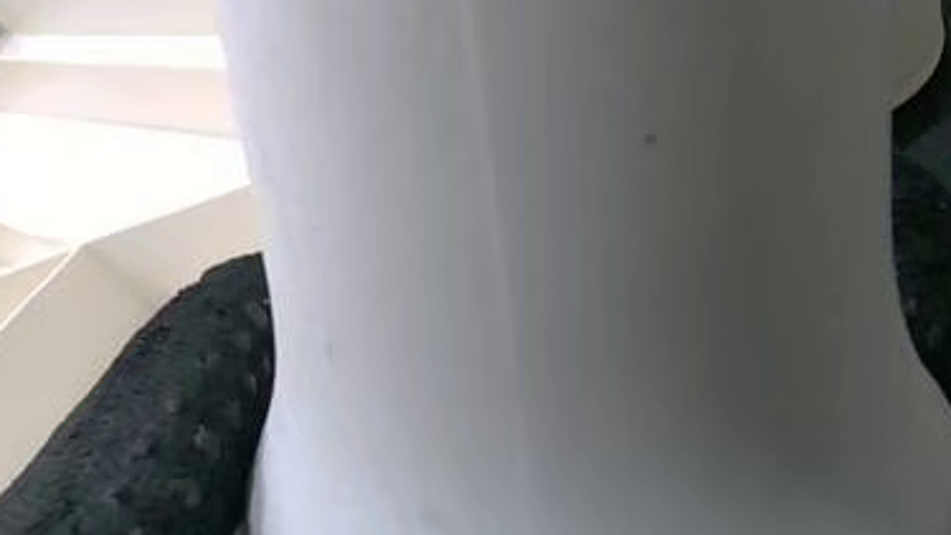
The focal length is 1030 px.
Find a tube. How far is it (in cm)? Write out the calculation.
Location: (546, 92)
Edges: (266, 221), (889, 164)
Span in the image = sqrt((889 - 266)**2 + (221 - 164)**2) = 626 px
Real span ~ 3.7 cm
Distance from the camera = focal length * real span / span in the image = 1030 * 3.7 / 626 = 6.1 cm
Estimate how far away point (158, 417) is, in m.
0.065
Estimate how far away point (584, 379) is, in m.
0.055
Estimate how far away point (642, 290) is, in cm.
5.6
